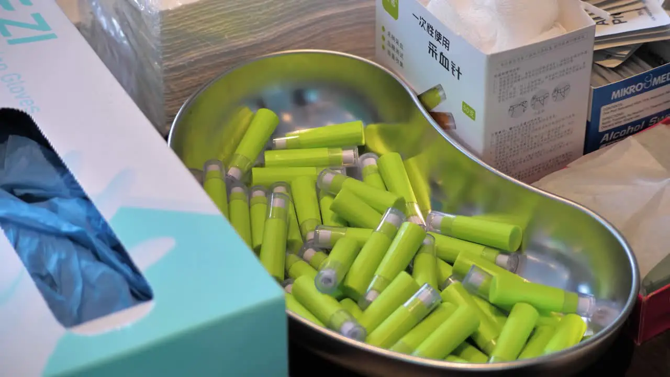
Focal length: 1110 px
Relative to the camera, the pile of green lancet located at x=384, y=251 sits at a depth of 43.5 centimetres.
